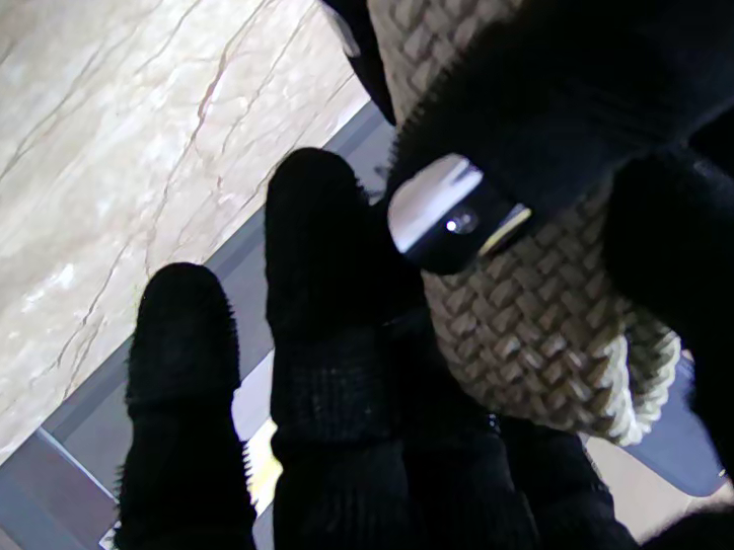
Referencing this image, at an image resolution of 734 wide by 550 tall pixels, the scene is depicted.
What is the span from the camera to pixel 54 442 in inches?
15.83

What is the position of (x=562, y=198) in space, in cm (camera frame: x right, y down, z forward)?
(2.4, -1.0, 6.6)

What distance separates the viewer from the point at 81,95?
0.240 meters

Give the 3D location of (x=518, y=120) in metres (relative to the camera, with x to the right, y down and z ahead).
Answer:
(0.017, -0.018, 0.061)

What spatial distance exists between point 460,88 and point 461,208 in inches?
0.56

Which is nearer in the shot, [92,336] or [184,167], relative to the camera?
[184,167]

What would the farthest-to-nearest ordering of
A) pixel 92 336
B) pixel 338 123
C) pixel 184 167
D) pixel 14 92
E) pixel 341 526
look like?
pixel 338 123
pixel 92 336
pixel 184 167
pixel 14 92
pixel 341 526

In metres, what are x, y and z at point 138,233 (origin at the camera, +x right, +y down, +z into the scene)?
(-0.129, -0.024, 0.343)

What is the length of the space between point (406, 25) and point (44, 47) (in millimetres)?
182

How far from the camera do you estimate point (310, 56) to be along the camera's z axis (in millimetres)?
364

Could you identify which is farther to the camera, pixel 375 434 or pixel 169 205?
pixel 169 205

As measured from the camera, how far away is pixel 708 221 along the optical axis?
0.216 feet

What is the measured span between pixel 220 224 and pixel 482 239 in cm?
36.9

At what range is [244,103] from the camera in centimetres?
34.1

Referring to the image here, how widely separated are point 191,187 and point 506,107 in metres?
0.321

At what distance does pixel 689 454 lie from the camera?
0.345 metres

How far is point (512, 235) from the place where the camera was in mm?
71

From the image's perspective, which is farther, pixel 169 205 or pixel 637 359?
pixel 169 205

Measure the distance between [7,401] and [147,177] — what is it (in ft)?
0.521

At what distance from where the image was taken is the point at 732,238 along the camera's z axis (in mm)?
63

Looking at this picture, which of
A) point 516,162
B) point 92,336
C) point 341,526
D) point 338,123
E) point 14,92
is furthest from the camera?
point 338,123

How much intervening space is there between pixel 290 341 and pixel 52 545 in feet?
1.199

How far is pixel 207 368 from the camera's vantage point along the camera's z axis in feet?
0.366
